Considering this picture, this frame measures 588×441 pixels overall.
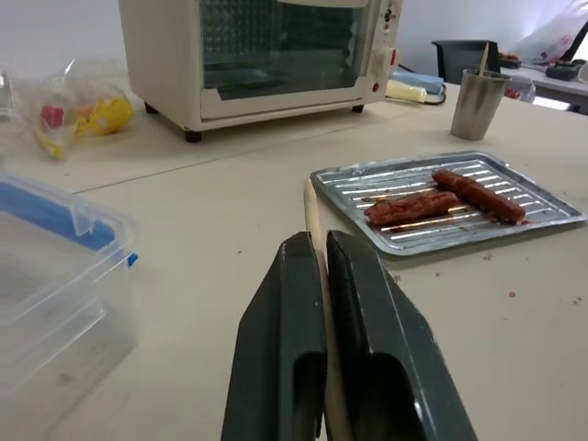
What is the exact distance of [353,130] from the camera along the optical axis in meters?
0.502

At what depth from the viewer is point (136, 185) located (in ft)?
1.064

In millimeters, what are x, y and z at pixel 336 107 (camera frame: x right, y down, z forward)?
(60, -162, 511)

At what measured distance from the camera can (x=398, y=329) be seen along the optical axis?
0.204 ft

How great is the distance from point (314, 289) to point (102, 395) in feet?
0.443

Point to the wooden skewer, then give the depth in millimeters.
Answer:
(312, 216), 123 millimeters

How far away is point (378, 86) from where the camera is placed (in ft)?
1.805

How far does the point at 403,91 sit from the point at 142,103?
0.452 meters

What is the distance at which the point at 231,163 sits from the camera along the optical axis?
378 mm

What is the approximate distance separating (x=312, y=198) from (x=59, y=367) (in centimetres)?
13.5

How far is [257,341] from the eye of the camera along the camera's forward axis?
63mm

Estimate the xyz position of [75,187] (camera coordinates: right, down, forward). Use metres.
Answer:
(-0.189, -0.029, 0.311)

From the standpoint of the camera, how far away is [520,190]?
36.5 cm

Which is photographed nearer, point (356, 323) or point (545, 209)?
point (356, 323)

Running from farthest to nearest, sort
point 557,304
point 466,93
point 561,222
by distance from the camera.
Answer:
point 466,93 → point 561,222 → point 557,304

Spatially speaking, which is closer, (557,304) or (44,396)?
(44,396)

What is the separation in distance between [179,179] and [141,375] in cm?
21.1

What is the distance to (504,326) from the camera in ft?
0.672
